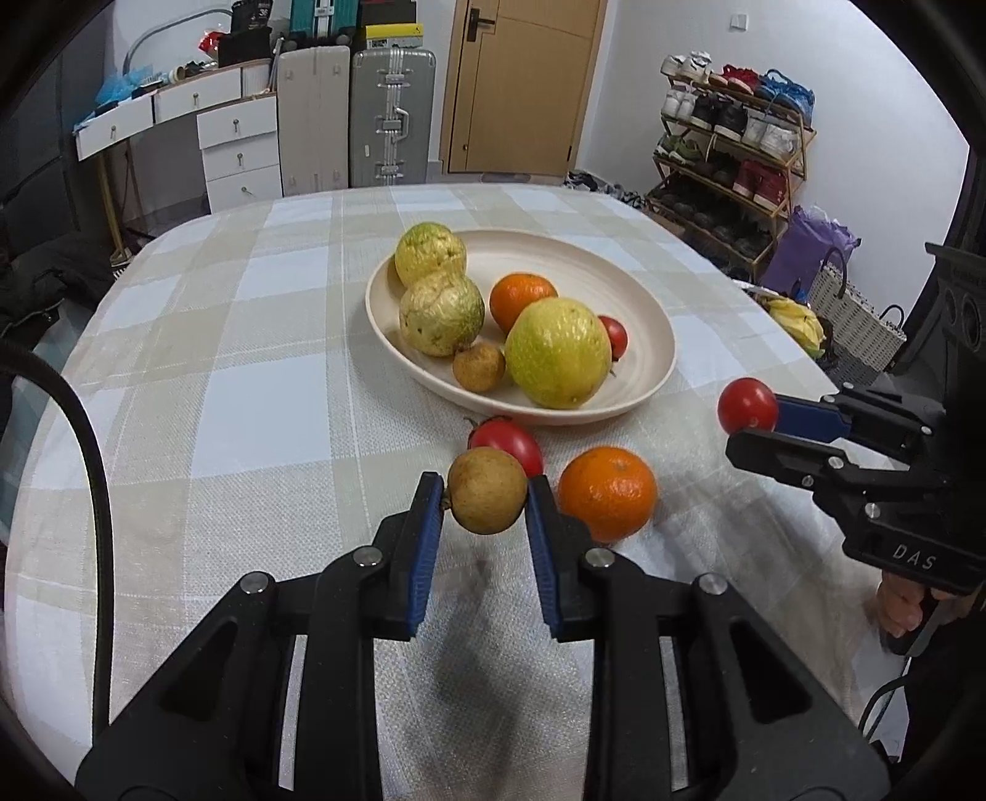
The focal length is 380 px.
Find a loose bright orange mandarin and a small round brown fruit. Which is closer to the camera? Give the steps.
Loose bright orange mandarin: pixel (607, 493), depth ≈ 15.5 cm
Small round brown fruit: pixel (486, 489), depth ≈ 11.6 cm
Comparison: 11.6 < 15.5
Closer to the camera: small round brown fruit
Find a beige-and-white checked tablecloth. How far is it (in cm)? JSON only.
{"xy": [246, 394], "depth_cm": 21.2}
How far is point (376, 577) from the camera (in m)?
0.073
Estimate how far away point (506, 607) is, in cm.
14.8
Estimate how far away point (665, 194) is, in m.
1.858
